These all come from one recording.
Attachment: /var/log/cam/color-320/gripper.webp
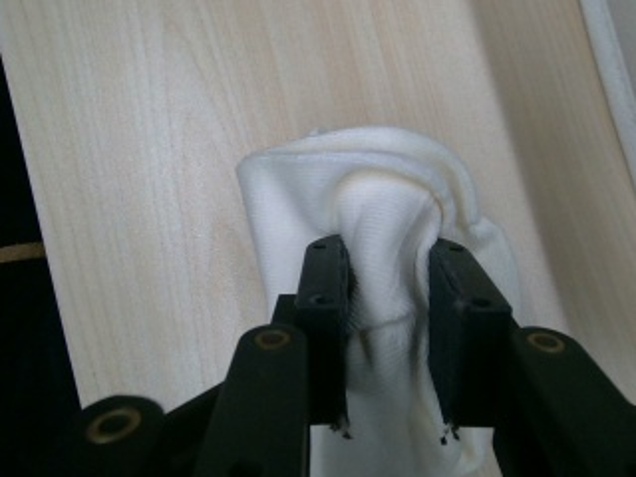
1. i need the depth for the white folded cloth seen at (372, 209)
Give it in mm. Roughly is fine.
95 mm.
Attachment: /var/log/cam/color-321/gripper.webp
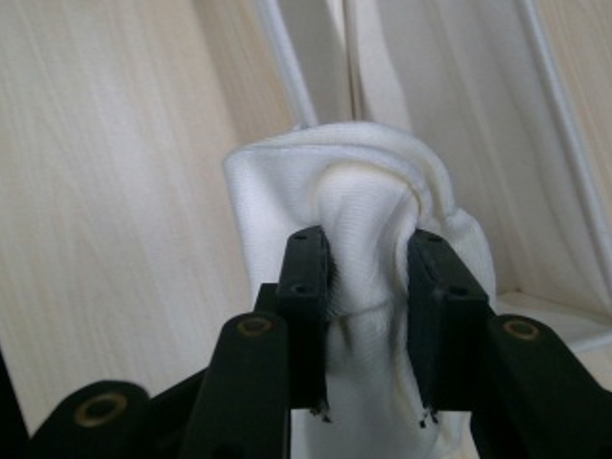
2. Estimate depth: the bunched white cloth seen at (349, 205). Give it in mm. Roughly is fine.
95 mm.
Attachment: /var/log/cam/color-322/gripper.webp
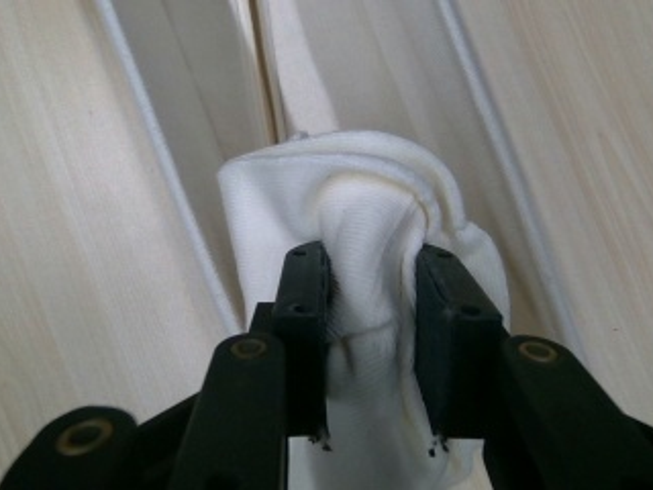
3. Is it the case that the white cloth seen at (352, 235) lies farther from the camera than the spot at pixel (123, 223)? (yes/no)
No.
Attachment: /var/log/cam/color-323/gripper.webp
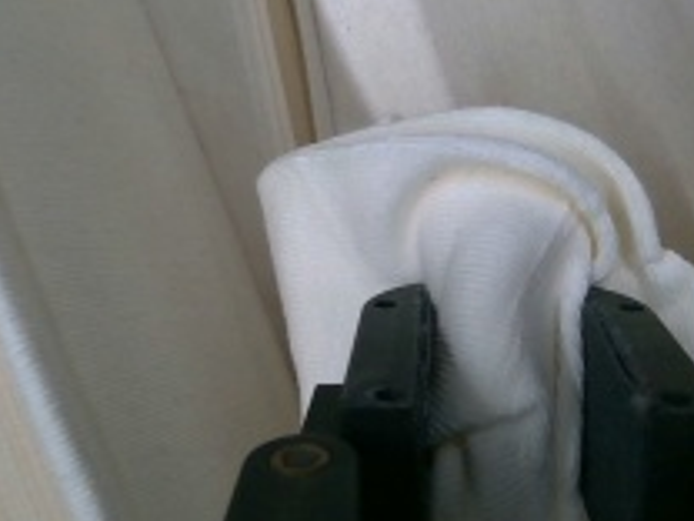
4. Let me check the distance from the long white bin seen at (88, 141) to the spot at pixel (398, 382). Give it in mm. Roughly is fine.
75 mm.
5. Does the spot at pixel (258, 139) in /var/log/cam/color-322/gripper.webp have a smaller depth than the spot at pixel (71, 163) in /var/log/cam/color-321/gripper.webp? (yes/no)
Yes.
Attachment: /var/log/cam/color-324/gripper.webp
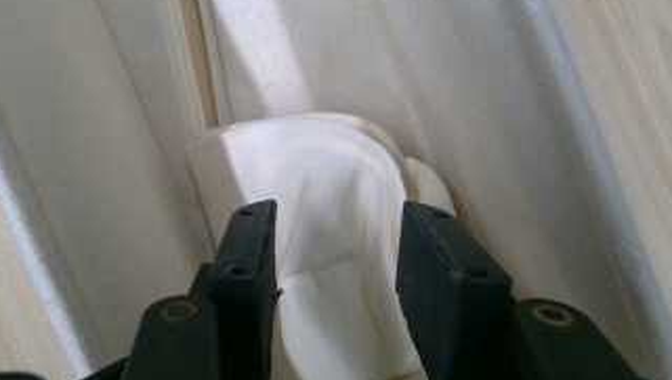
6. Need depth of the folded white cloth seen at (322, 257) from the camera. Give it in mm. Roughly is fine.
110 mm.
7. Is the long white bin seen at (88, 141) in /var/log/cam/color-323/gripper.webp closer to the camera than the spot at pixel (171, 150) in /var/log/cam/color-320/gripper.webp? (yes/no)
Yes.
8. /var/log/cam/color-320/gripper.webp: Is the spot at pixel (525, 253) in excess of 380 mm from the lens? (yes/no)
No.
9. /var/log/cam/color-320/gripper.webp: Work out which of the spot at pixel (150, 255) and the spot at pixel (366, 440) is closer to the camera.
The spot at pixel (366, 440).
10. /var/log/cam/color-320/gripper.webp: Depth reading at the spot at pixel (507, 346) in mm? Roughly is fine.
70 mm.
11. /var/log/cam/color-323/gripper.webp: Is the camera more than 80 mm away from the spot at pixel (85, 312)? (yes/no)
Yes.
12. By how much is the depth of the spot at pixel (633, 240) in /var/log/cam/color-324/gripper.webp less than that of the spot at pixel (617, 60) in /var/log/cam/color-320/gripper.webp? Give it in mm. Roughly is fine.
68 mm.
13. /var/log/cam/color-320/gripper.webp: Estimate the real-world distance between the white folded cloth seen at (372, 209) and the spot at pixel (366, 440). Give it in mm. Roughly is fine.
50 mm.
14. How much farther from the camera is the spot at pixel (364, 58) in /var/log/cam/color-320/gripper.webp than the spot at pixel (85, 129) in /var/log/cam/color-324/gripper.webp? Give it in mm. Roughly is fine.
56 mm.
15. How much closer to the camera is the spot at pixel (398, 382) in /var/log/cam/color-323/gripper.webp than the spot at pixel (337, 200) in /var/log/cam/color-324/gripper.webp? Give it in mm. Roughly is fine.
35 mm.
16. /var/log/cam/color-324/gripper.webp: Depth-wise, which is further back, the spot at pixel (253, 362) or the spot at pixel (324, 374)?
The spot at pixel (324, 374).
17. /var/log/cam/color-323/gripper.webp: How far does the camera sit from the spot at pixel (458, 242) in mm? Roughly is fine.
105 mm.
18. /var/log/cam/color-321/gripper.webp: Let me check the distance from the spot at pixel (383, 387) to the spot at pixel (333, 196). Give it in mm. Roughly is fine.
45 mm.
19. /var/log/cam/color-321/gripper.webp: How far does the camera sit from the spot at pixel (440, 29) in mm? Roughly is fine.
256 mm.
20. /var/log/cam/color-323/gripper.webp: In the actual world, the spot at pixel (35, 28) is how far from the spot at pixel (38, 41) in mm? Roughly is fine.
3 mm.
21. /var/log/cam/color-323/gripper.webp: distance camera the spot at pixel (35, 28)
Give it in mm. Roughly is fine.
126 mm.
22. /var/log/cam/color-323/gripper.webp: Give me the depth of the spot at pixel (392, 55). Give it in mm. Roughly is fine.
178 mm.
